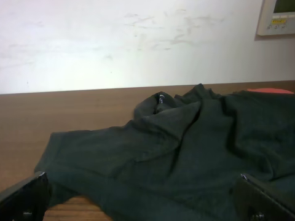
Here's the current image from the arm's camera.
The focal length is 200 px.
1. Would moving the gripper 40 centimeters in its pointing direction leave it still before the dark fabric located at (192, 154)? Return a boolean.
false
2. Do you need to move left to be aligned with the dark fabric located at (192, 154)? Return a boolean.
false
